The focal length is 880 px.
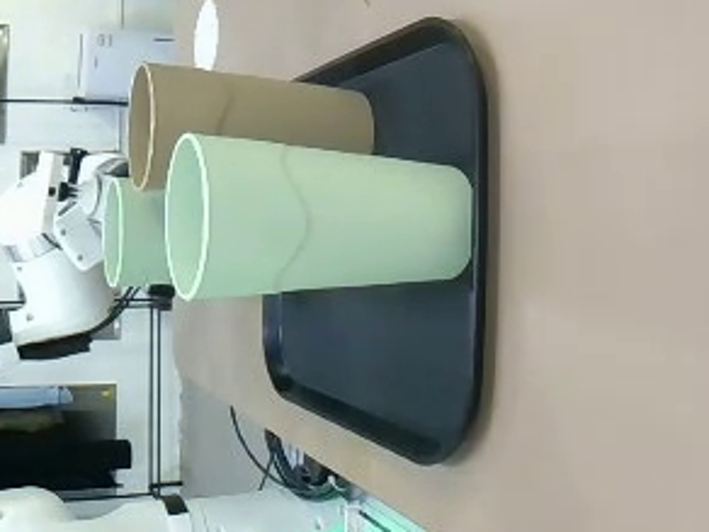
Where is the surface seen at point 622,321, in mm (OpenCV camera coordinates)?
(121, 23, 385)

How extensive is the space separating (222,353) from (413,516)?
1.428 ft

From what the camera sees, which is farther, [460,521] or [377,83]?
[377,83]

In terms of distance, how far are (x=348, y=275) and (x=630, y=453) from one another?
17.7cm

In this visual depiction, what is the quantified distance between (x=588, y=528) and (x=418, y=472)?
0.164 m

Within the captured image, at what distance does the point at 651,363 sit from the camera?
14.43 inches

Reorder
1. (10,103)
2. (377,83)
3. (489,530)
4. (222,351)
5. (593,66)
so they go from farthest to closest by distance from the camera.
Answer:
(10,103), (222,351), (377,83), (489,530), (593,66)

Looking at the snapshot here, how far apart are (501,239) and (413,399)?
0.429 ft

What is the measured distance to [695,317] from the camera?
0.344 metres

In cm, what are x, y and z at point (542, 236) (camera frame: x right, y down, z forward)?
(9.6, -1.6, 44.1)

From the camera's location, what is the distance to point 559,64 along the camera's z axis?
425 mm

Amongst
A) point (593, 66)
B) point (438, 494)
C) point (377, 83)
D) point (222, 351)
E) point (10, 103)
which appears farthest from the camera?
point (10, 103)

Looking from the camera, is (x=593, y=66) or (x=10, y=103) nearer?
(x=593, y=66)

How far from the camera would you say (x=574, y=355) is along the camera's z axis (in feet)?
1.361

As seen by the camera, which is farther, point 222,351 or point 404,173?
point 222,351

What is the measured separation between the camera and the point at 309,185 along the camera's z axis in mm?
442

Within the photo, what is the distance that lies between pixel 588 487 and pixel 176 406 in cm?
399.2

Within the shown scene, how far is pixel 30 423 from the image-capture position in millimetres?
3875

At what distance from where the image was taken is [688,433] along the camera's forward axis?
344mm

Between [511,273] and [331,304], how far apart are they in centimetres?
22.8

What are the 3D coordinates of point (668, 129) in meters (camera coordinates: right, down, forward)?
(0.134, -0.058, 0.357)

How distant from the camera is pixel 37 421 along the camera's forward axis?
3.893 meters

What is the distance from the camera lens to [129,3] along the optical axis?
4.303 m
